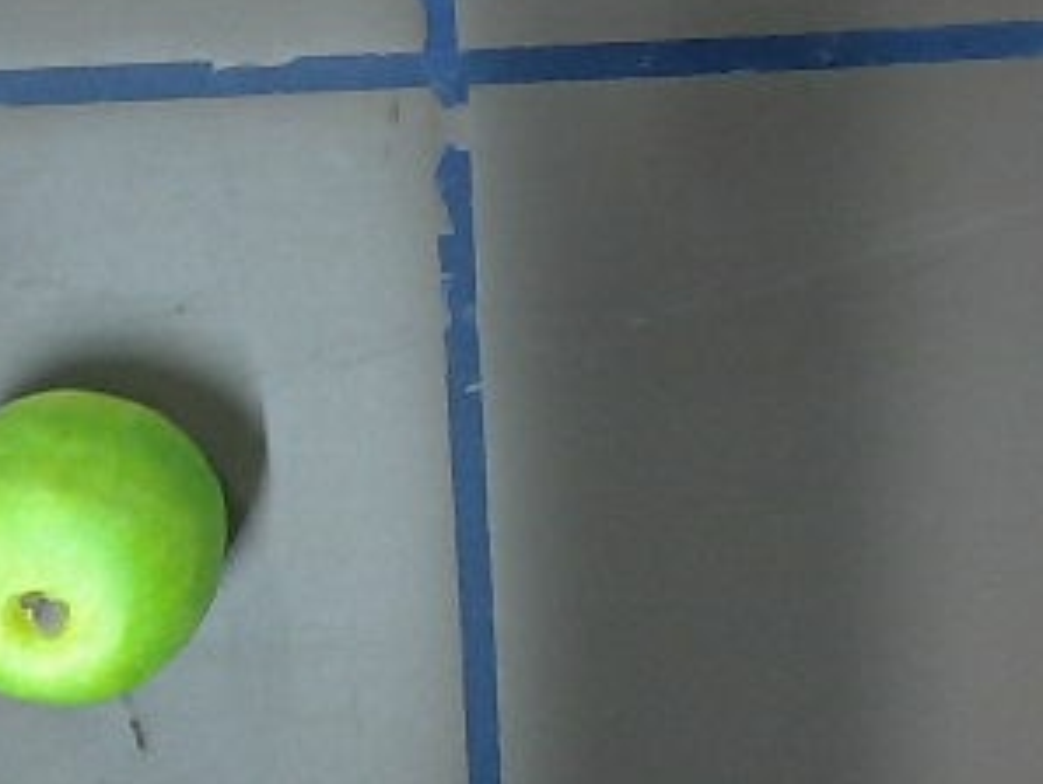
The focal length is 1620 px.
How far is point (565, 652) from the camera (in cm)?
47.9
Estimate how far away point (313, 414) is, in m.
0.464
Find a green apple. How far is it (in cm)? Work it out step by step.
Location: (68, 551)
Edges: (39, 698), (100, 393)
Size in pixels = √((100 - 39)² + (698 - 393)²) = 311 px
Actual size ≈ 7.9 cm
Depth = focal length × actual size / size in pixels = 1620 × 7.9 / 311 = 41.2 cm
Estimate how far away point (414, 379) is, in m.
0.461
